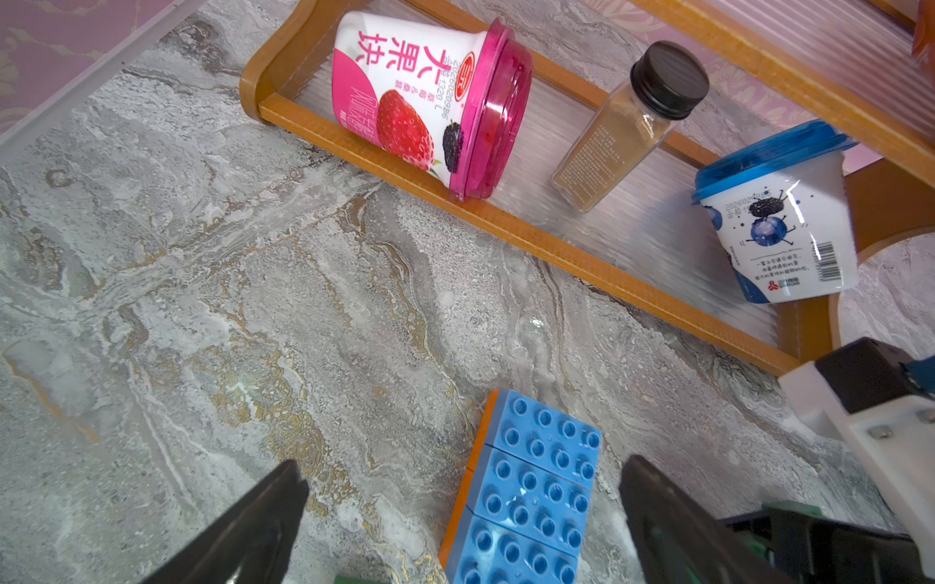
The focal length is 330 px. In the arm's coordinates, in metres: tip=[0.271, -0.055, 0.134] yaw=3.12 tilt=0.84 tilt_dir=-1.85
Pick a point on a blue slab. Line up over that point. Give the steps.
Blue slab: pixel (535, 480)
Where the gripper would land: (411, 437)
Offset right in the image ≈ 0.062 m
Offset up in the image ≈ -0.019 m
Image right, in the arm's axes = (cos(yaw), sin(yaw)) = (cos(3.12), sin(3.12)) = (-1.000, 0.022)
Image up, in the arm's axes = (-sin(yaw), cos(yaw)) = (-0.022, -1.000)
Move = offset right × image right + offset up × image up = 0.062 × (-1.000, 0.022) + (-0.019) × (-0.022, -1.000) = (-0.062, 0.020) m
Target = tip + move = (0.271, -0.055) + (-0.062, 0.020) = (0.209, -0.035) m
Distance to move = √((-0.062)² + 0.020²) = 0.065 m
Lined up before the move (within 0.02 m)? 0.065 ≥ 0.02, so no
